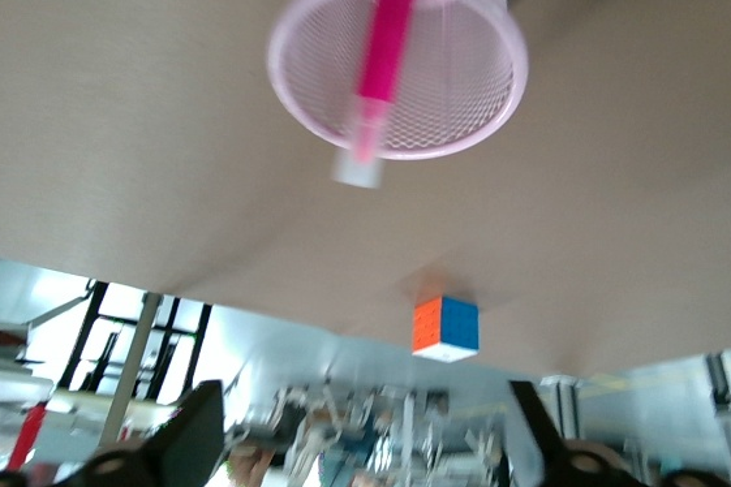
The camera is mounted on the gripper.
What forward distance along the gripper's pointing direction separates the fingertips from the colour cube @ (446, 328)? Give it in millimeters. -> 409 millimeters.
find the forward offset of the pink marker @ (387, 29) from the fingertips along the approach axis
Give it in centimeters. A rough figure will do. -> 4 centimeters.
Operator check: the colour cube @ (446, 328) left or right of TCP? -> Right.
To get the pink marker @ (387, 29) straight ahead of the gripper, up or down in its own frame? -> Up.
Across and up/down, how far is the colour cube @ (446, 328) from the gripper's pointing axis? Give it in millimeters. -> Right by 63 millimeters, then down by 119 millimeters.
